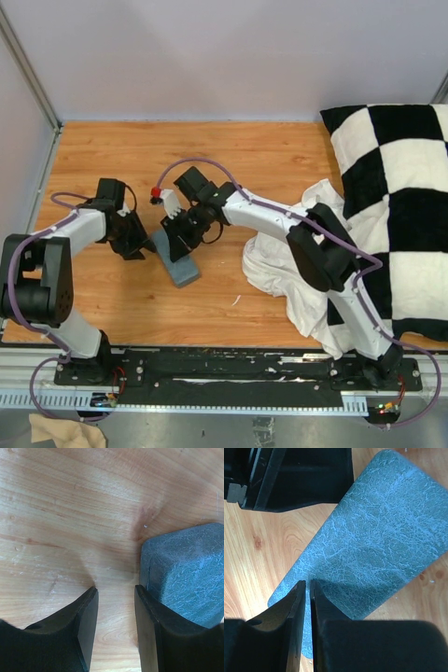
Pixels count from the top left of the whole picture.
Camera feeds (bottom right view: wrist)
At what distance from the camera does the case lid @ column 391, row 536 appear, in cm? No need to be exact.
12 centimeters.
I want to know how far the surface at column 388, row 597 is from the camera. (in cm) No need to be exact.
13 centimeters.
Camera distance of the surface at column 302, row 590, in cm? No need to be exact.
12 centimeters.
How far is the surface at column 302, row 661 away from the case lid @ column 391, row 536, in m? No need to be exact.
0.09 meters.
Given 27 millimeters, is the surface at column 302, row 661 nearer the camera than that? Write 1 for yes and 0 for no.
0
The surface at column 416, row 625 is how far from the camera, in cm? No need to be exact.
3 centimeters.
